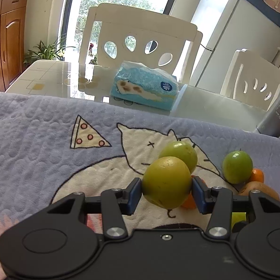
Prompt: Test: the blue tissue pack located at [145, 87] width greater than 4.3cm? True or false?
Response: True

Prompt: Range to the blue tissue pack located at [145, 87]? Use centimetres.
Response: 32.7cm

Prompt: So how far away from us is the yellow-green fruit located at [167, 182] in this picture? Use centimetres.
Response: 12.5cm

